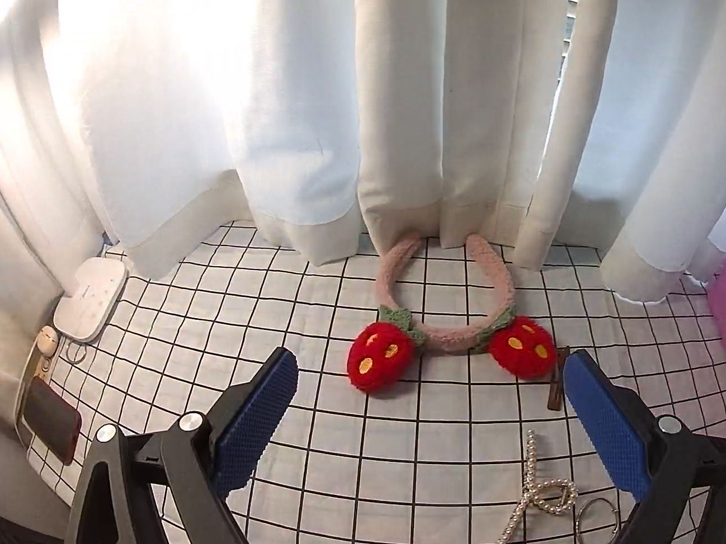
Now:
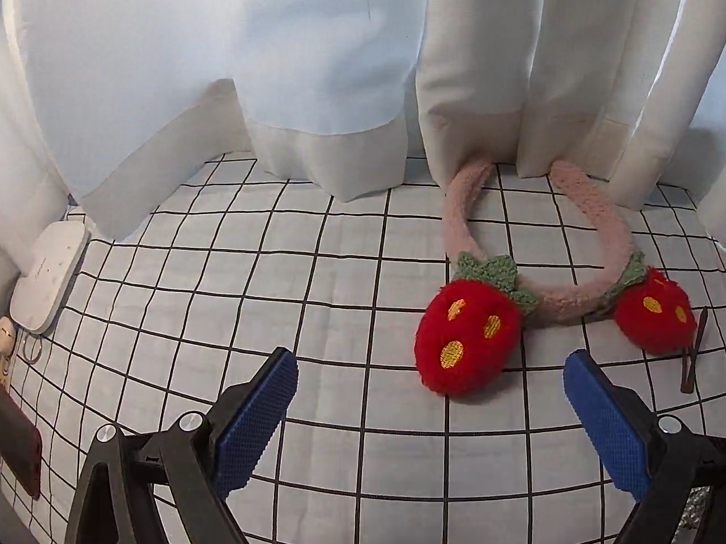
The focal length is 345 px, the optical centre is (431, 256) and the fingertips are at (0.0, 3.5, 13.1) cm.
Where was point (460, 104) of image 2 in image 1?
[386, 205]
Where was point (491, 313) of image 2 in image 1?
[392, 343]
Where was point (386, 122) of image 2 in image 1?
[340, 216]
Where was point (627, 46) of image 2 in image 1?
[512, 149]
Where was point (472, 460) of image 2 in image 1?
[379, 435]
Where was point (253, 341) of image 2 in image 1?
[253, 354]
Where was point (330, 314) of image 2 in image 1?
[301, 340]
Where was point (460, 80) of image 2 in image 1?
[383, 191]
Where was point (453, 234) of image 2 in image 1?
[380, 292]
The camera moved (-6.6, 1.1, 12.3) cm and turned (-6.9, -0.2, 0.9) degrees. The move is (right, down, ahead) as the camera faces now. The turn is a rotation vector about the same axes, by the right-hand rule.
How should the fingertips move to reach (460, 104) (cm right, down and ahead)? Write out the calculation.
Same point in image 1: (386, 205)
Lens distortion: small
Without the rotation = (386, 205) rotated by (6.9, 0.2, -0.9) degrees = (385, 162)
Shift in x = 385 − 460 = -75 px
Pixels from centre = 385 − 431 = -46 px
Depth = (focal length × move right − pixels from centre × move ahead) ÷ shift = (345 × (-6.6) − (-46) × 12.3) ÷ (-75) = (-2277 − (-565.8)) ÷ (-75) = -1711.2 ÷ (-75) = 22.8 cm
Right of the camera ≈ 2.0 cm
Down from the camera ≈ -10.8 cm
Offset = (right, down, depth) − fingertips = (2.0, -10.8, 22.8) − (0.0, 3.5, 13.1) = (2.0, -14.3, 9.7) cm
Between the fingers? no
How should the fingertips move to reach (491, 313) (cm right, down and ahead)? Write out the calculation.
Same point in image 1: (392, 343)
Lens distortion: small
Without the rotation = (392, 343) rotated by (6.9, 0.2, -0.9) degrees = (395, 300)
Shift in x = 395 − 491 = -96 px
Pixels from centre = 395 − 431 = -36 px
Depth = (focal length × move right − pixels from centre × move ahead) ÷ shift = (345 × (-6.6) − (-36) × 12.3) ÷ (-96) = (-2277 − (-442.8)) ÷ (-96) = -1834.2 ÷ (-96) = 19.1 cm
Right of the camera = (x − centre x) × depth ÷ focal length = (491 − 431) × 19.1 ÷ 345 = 3.3 cm
Down from the camera = (y − centre y) × depth ÷ focal length = (313 − 256) × 19.1 ÷ 345 = 3.2 cm
Offset = (right, down, depth) − fingertips = (3.3, 3.2, 19.1) − (0.0, 3.5, 13.1) = (3.3, -0.3, 6.0) cm
Between the fingers? no
